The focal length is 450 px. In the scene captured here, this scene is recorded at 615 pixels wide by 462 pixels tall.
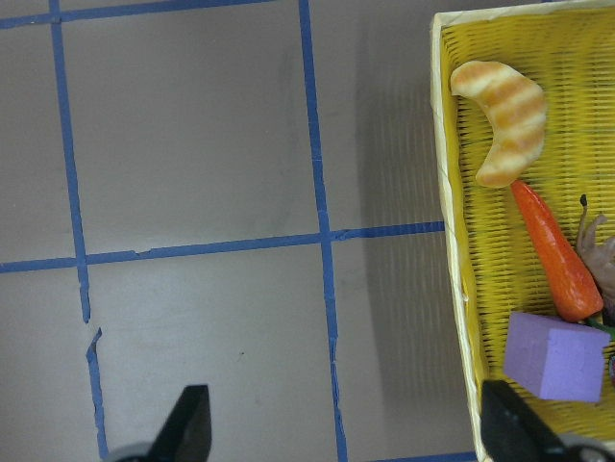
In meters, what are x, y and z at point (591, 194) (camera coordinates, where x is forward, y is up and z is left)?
(0.427, 0.036, -0.271)

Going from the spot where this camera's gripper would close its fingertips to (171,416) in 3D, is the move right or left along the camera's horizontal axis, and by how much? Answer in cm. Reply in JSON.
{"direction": "left", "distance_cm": 5.1}

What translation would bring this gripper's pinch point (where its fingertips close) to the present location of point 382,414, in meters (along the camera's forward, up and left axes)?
(0.286, -0.124, -0.062)

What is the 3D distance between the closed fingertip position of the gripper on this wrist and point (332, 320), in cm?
28.2

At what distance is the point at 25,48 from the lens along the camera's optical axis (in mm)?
428

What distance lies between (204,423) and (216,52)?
37.4 cm

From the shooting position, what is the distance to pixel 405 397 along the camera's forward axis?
0.445m

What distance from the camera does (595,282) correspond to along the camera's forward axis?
412 millimetres

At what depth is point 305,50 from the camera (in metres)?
0.426

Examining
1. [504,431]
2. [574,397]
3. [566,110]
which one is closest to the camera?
[504,431]

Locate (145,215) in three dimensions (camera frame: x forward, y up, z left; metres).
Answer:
(0.437, 0.017, 0.160)

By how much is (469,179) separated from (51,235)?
16.17 inches

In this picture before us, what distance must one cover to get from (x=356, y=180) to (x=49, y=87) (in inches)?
12.24

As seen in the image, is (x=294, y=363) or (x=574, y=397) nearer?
(x=574, y=397)

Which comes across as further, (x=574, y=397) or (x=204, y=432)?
(x=574, y=397)

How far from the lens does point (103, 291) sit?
44.1 cm

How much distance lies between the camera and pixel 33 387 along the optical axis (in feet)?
1.470

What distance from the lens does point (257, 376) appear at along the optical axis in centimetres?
44.5

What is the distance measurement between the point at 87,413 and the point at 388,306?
321 millimetres

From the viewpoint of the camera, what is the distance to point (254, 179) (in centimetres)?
43.4

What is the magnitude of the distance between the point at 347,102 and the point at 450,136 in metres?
0.104

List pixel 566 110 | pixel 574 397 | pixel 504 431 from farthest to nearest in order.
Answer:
pixel 566 110, pixel 574 397, pixel 504 431

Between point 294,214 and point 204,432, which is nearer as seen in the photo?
point 204,432

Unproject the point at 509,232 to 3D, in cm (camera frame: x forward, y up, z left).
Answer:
(42.9, 0.0, -19.3)

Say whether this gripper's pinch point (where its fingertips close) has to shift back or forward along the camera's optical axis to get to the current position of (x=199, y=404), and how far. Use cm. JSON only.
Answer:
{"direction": "back", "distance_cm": 2.8}

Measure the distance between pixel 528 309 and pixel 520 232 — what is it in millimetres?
76

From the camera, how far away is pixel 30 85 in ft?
1.412
